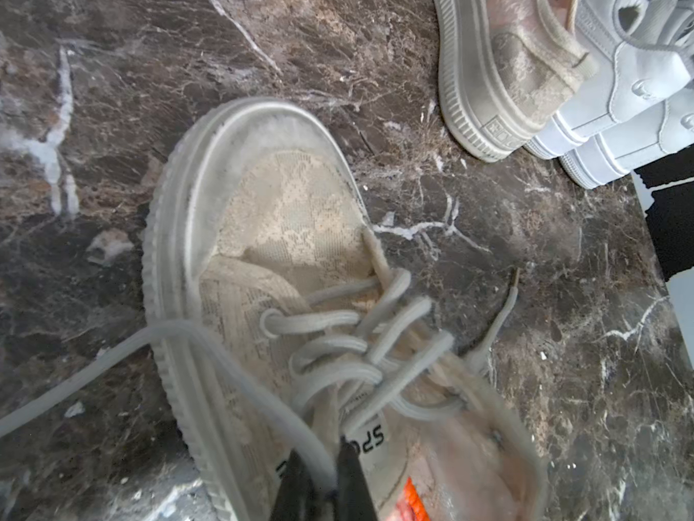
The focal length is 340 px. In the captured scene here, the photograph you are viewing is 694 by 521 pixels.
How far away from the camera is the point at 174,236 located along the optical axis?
110 mm

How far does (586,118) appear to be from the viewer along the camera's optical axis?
0.309 metres

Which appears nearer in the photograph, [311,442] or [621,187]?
[311,442]

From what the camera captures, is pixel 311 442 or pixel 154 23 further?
pixel 154 23

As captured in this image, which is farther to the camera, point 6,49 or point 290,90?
point 290,90

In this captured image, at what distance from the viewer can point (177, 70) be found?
0.541ft

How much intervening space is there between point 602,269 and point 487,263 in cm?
19.4

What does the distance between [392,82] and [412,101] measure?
20 mm

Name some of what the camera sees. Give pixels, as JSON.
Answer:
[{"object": "lace", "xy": [50, 399]}]

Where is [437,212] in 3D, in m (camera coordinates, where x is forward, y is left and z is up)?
(0.257, -0.064, 0.032)

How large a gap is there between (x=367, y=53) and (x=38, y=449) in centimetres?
27.3

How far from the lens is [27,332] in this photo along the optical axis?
111mm

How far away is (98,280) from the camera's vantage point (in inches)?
5.00

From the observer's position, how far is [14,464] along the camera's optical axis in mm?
103

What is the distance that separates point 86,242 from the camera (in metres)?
0.128

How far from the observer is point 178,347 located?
0.109 meters

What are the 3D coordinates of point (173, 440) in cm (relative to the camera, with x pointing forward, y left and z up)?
(13.1, 7.0, -6.7)

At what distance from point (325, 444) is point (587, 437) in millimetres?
313
